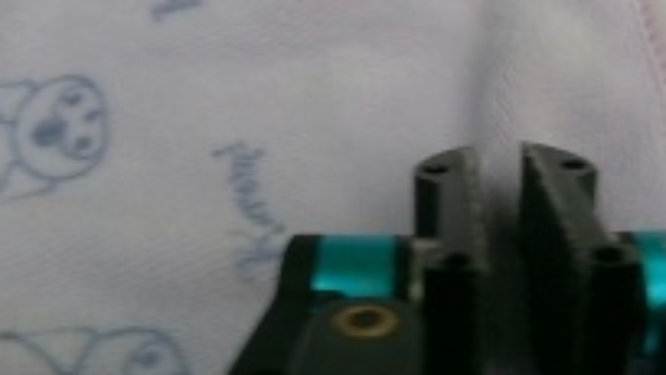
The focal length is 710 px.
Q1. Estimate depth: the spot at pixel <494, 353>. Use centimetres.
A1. I'd say 8.8 centimetres.

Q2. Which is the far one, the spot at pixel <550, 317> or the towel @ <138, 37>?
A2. The towel @ <138, 37>, I'd say.

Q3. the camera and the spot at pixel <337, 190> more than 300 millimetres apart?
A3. no

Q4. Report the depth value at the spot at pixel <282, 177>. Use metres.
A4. Estimated at 0.105 metres.

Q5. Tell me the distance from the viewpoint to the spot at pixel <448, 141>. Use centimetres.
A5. 10.5 centimetres, roughly.

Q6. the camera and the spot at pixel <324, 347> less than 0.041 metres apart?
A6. no

